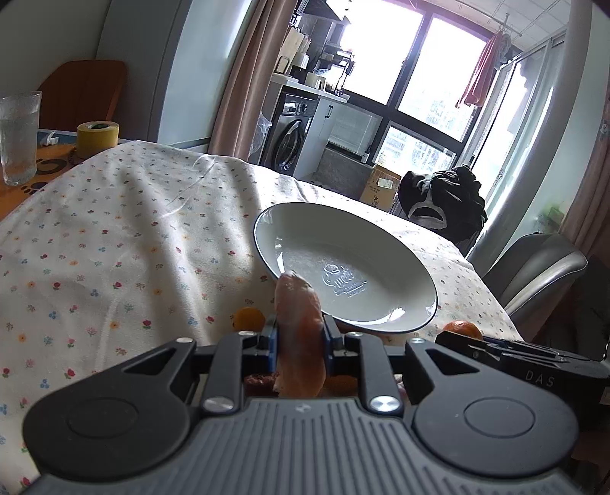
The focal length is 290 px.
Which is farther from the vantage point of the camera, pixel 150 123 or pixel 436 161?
pixel 436 161

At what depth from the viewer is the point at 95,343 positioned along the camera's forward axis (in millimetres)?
151

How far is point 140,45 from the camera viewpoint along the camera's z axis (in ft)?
2.218

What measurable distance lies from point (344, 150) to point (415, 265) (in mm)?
2697

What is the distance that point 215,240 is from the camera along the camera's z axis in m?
0.293

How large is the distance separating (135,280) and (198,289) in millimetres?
57

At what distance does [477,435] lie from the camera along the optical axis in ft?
0.139

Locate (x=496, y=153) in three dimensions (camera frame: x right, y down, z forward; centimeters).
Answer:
(138.9, -71.5, 157.9)

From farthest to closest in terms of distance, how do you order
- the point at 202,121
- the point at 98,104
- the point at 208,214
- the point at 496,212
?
the point at 496,212, the point at 202,121, the point at 98,104, the point at 208,214

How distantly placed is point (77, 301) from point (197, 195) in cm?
22.7

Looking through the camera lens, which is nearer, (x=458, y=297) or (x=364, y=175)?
(x=458, y=297)

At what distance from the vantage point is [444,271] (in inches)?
16.44

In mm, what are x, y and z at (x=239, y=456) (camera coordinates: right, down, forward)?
(-12, 39, 43)

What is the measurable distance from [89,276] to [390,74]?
2939 millimetres

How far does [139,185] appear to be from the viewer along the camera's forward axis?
317 millimetres

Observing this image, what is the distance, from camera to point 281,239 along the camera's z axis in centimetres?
30.9

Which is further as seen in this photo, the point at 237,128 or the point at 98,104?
the point at 237,128

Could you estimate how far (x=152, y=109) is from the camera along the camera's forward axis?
2.545 ft

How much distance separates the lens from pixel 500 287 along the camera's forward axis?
1.046 m

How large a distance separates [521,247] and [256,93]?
4.536 feet

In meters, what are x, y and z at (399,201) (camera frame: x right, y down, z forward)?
(0.455, -0.241, 1.250)

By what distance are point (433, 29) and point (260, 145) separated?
2.155 metres

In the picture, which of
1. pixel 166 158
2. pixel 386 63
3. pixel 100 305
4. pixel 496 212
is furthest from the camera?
pixel 386 63
